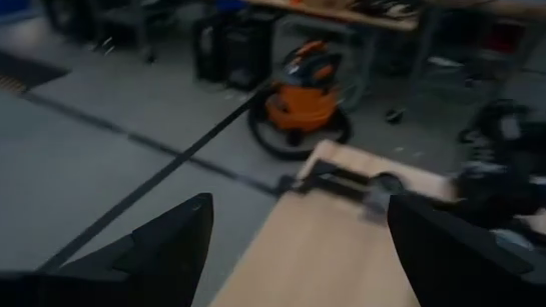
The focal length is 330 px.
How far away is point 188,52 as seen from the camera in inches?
147.93

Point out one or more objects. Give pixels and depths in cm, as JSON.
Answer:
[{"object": "shelf board", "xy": [333, 271], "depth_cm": 39.3}]

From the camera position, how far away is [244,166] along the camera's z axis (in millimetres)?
2168

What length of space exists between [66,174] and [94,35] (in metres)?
2.205

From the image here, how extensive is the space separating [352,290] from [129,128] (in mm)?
2419

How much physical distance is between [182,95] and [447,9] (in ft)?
7.156

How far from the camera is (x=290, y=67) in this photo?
7.448ft

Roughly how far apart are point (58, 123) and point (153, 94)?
78.4 cm

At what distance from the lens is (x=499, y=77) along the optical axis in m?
2.362

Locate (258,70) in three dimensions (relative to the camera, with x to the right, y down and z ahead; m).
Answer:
(-0.133, -0.786, 3.066)

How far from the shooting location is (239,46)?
2.878m

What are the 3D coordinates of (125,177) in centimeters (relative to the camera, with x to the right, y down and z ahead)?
(-91.5, 14.9, 201.0)

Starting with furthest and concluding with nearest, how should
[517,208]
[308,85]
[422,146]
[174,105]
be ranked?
[174,105] > [422,146] > [308,85] > [517,208]

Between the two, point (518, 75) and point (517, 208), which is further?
point (518, 75)

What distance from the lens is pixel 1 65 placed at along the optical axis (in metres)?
3.195

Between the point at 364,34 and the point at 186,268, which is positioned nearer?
the point at 186,268

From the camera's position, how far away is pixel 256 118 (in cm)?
252.0

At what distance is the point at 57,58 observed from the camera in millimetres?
3427
